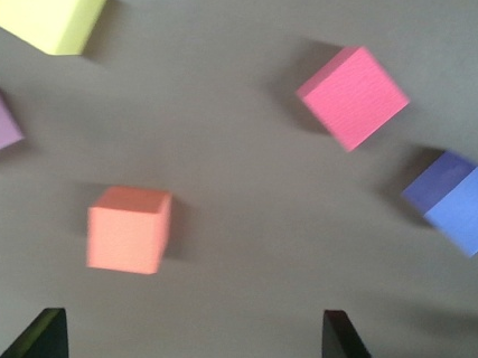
Distance the end effector must still advance to draw level with the orange block?
=> ~0.224 meters
The orange block — left of the gripper or not? Answer yes or no.
=> yes
